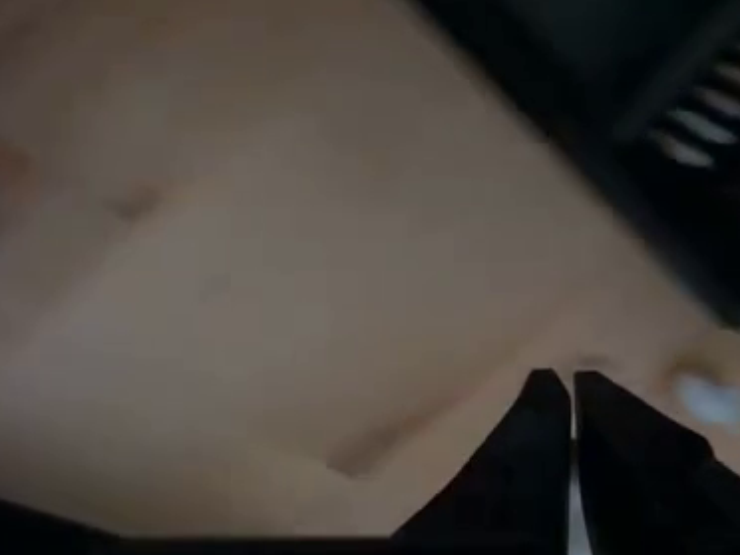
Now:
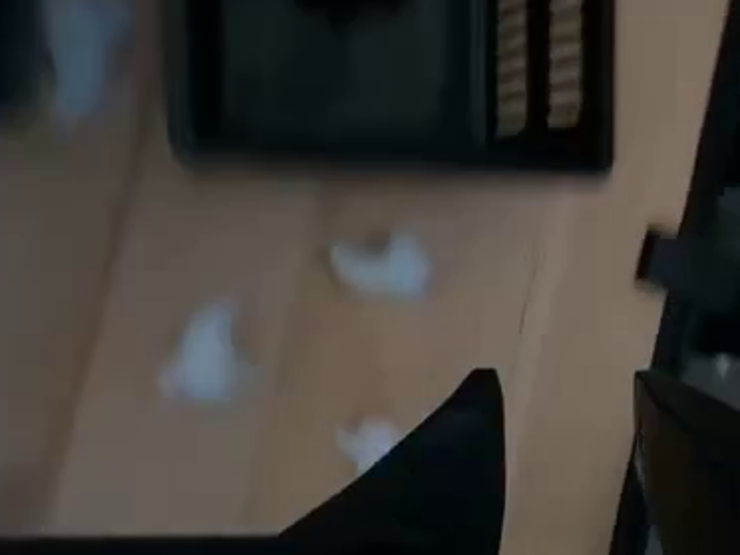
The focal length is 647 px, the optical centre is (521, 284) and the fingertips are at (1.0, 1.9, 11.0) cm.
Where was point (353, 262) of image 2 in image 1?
[700, 388]
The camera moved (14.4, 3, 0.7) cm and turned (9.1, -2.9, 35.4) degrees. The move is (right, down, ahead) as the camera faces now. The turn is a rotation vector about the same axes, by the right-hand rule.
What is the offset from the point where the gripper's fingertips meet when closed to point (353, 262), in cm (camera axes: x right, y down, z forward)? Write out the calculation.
Same point in image 1: (700, 388)
Lens distortion: small
Corrected for the turn = (700, 388) rotated by (-9.1, 2.9, -35.4) degrees = (799, 352)
Disparity in x = 799 - 353 = 446 px
Pixels from centre = 799 - 521 = 278 px
Depth = (focal length × move right - pixels from centre × move ahead) / disparity = (647 × 14.4 - 278 × 0.7) / 446 = (9316.8 - 194.6) / 446 = 9122.2 / 446 = 20.5 cm
Right of the camera = (x - centre x) × depth / focal length = (353 - 521) × 20.5 / 647 = -5.3 cm
Down from the camera = (y - centre y) × depth / focal length = (262 - 284) × 20.5 / 647 = -0.7 cm
From the fingertips = (right, down, depth) - fingertips = (-5.3, -0.7, 20.5) - (1.0, 1.9, 11.0) = (-6.3, -2.6, 9.5) cm
If I closed now, would that point be between the fingertips? no
